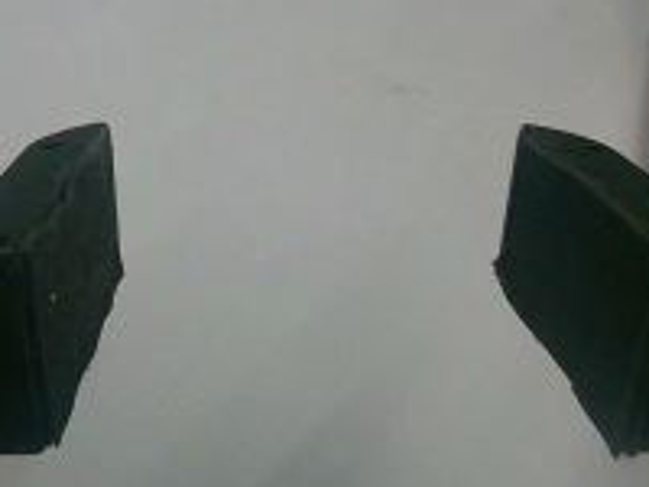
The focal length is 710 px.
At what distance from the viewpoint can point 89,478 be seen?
0.140 m

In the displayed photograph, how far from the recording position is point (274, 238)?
189 mm

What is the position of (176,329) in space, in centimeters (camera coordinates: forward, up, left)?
(16.6, -2.0, 3.5)

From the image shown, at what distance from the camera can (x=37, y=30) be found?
0.771 feet

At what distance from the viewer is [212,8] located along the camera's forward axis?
0.260m

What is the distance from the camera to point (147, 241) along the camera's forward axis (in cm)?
18.2

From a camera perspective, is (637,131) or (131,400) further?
(637,131)

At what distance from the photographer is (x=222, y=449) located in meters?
0.149

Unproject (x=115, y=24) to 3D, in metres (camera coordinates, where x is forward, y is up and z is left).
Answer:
(0.244, 0.079, 0.075)

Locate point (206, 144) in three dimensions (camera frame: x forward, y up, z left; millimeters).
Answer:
(209, 30, 36)

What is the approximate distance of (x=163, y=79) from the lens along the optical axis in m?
0.228

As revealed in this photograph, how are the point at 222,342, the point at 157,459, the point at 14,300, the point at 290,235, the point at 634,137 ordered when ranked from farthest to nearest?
the point at 634,137, the point at 290,235, the point at 222,342, the point at 157,459, the point at 14,300

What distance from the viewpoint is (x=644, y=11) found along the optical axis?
0.306m

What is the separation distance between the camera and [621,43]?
28.4 cm

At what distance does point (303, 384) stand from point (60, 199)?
0.298ft

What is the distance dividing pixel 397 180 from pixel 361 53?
0.065 m

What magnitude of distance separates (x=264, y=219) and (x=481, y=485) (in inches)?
3.37

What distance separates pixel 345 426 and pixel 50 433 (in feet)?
0.283

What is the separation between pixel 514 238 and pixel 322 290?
8.0 cm

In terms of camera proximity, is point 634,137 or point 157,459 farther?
point 634,137

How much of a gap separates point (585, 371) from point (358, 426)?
2.91 inches

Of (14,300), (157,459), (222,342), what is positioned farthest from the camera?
(222,342)

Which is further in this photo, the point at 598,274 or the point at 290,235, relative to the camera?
the point at 290,235
